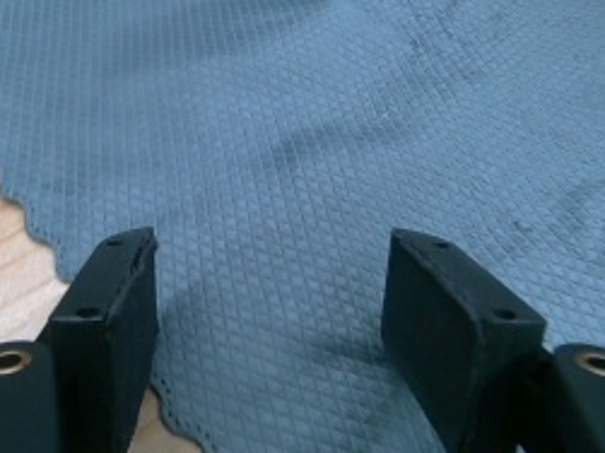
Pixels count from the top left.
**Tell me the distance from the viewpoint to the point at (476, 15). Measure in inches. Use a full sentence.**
The camera sees the point at (476, 15) at a depth of 6.8 in.

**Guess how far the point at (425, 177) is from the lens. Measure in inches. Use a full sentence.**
The camera sees the point at (425, 177) at a depth of 5.4 in.

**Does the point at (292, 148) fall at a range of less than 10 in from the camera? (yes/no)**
yes

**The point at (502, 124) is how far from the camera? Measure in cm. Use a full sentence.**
In this image, the depth of the point at (502, 124) is roughly 14.9 cm.

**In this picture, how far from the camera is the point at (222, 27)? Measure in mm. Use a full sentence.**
The z-distance from the camera to the point at (222, 27) is 160 mm.

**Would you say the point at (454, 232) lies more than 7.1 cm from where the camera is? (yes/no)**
yes

